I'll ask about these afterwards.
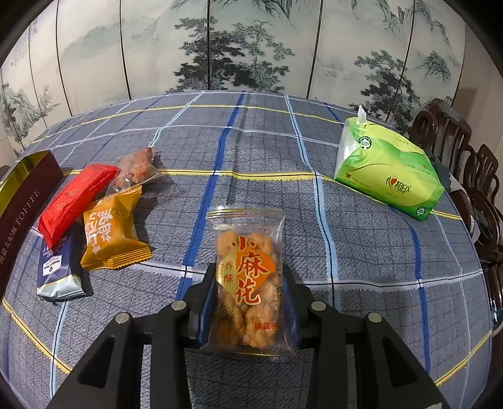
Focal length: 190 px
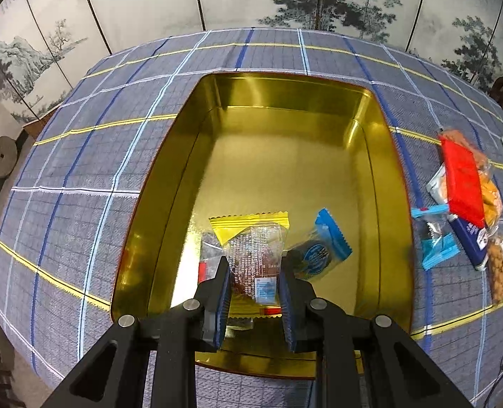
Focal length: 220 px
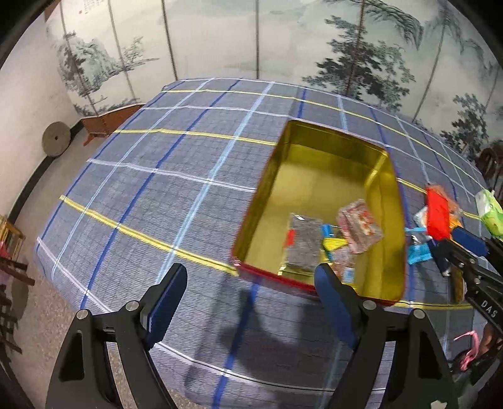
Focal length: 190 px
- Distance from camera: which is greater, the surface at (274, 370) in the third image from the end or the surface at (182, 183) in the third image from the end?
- That would be the surface at (182, 183) in the third image from the end.
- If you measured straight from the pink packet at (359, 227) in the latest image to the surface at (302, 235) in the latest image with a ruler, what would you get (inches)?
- Somewhere around 2.3 inches.
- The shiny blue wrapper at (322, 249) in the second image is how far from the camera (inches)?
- It's 5.3 inches away.
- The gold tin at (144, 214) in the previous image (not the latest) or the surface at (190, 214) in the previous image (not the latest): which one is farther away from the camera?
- The surface at (190, 214) in the previous image (not the latest) lies farther out.
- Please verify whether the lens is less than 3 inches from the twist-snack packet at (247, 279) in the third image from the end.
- no
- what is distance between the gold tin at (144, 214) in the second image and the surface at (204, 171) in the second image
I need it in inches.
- Around 3.1 inches, point to point.
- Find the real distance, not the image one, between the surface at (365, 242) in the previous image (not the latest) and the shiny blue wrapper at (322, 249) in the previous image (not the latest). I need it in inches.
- Somewhere around 1.9 inches.
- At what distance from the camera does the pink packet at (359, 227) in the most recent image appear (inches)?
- I'd estimate 6.9 inches.
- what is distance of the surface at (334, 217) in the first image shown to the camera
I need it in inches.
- Approximately 6.3 inches.
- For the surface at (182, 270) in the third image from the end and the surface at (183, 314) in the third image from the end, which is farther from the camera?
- The farther one is the surface at (182, 270) in the third image from the end.
